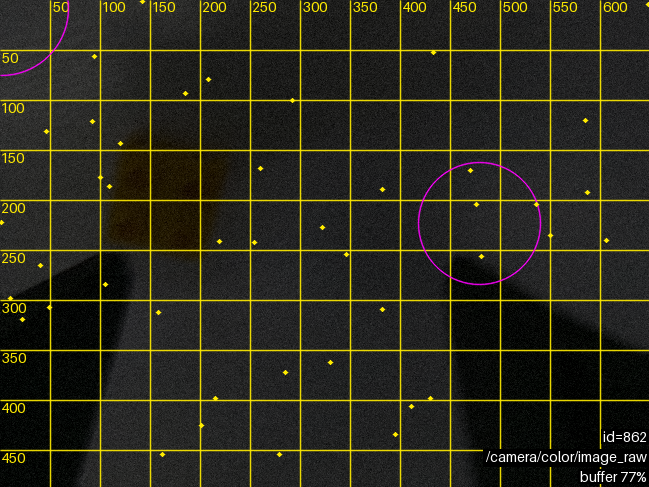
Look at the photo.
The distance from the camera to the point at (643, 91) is 202 mm.
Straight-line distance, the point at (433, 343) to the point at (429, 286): 25 mm.
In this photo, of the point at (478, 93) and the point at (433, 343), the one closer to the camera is the point at (478, 93).
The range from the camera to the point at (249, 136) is 190 mm.
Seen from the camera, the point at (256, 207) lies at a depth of 201 mm.
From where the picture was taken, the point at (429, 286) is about 222 mm away.
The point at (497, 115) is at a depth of 198 mm.
